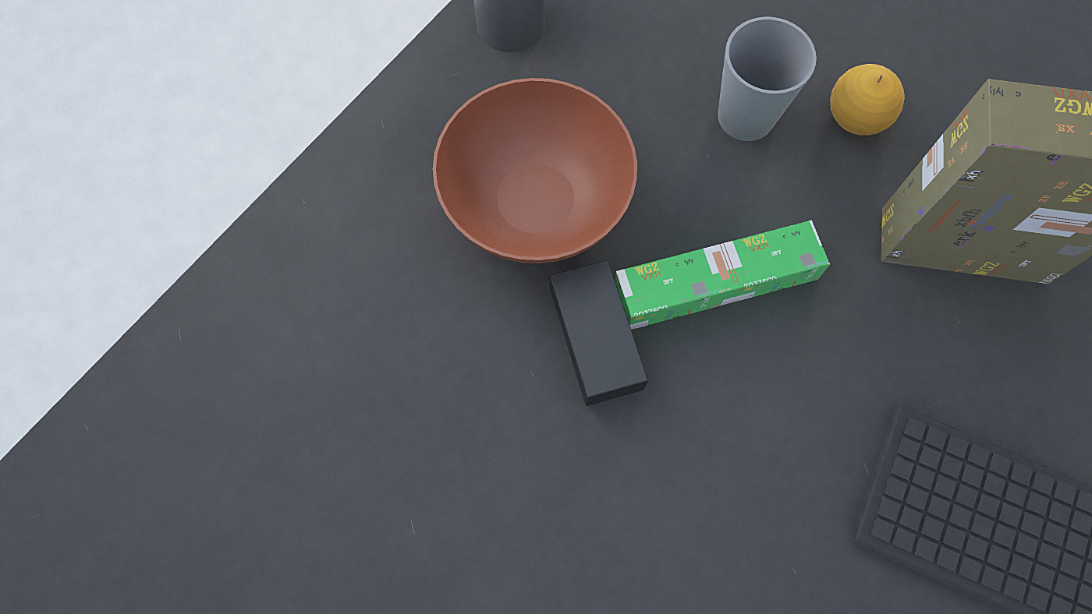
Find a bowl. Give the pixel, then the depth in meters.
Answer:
[535, 170], 0.882 meters

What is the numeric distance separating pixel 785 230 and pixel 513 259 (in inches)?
9.94

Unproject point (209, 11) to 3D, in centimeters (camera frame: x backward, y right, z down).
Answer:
(-208.4, -78.4, -68.9)

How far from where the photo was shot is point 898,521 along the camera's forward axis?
76.0cm

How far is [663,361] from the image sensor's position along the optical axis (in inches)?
32.33

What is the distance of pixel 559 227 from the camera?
861mm

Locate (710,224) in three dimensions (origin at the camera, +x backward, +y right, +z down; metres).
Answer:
(-0.867, 0.160, -0.080)

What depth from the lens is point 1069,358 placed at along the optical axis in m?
0.823

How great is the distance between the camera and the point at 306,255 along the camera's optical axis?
855mm

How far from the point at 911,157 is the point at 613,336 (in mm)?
366

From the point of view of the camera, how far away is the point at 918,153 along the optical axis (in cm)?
89.4

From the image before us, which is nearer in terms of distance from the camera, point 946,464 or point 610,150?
point 946,464

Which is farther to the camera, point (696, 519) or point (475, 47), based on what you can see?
point (475, 47)

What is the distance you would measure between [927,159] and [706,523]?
36.6 centimetres

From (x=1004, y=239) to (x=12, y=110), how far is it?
2036 millimetres

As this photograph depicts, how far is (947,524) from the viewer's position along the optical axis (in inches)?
29.91

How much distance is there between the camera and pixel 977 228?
76.5 centimetres

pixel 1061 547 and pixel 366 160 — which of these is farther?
pixel 366 160
